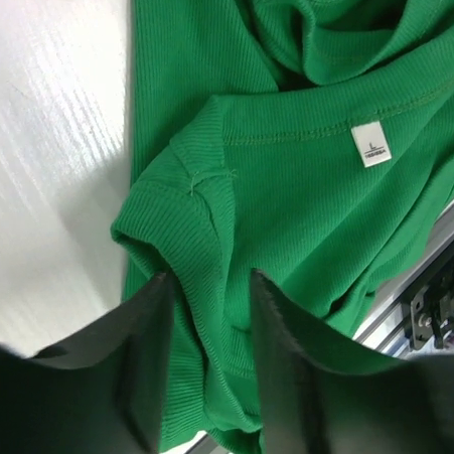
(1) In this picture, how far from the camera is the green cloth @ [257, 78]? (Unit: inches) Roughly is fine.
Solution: 6
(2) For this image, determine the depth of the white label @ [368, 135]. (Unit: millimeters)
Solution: 166
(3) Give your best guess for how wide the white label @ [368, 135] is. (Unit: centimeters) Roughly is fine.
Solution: 1
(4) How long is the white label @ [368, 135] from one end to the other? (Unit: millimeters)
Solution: 17
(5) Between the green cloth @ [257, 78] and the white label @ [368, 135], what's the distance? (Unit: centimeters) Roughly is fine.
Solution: 5
